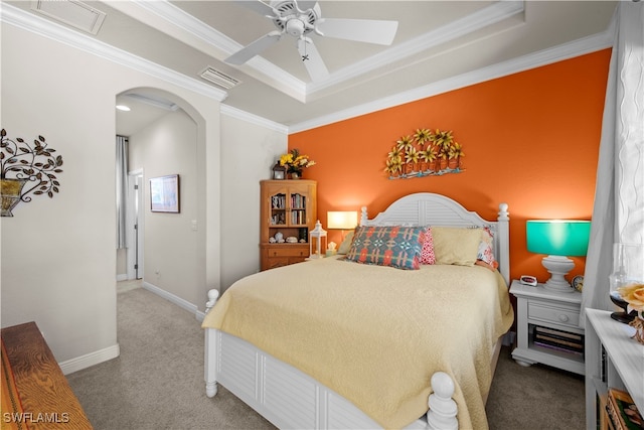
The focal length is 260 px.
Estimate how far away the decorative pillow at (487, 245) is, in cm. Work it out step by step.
Edges: (485, 226), (492, 268)
Actual size ≈ 38.4 cm
Size in the image = √((492 - 485)² + (268 - 226)²) = 43 px
Distance = focal length · actual size / size in the image = 260 · 38.4 / 43 = 232.2 cm
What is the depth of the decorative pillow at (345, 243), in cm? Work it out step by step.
Edges: (351, 231), (341, 255)
Actual size ≈ 29.1 cm
Size in the image = √((351 - 341)² + (255 - 231)²) = 26 px
Distance = focal length · actual size / size in the image = 260 · 29.1 / 26 = 291.0 cm
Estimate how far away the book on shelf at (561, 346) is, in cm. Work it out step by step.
Edges: (533, 338), (584, 349)
Actual size ≈ 40.1 cm
Size in the image = √((584 - 533)² + (349 - 338)²) = 52 px
Distance = focal length · actual size / size in the image = 260 · 40.1 / 52 = 200.5 cm
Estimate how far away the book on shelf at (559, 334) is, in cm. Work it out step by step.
Edges: (534, 331), (583, 338)
Actual size ≈ 38.2 cm
Size in the image = √((583 - 534)² + (338 - 331)²) = 49 px
Distance = focal length · actual size / size in the image = 260 · 38.2 / 49 = 202.7 cm
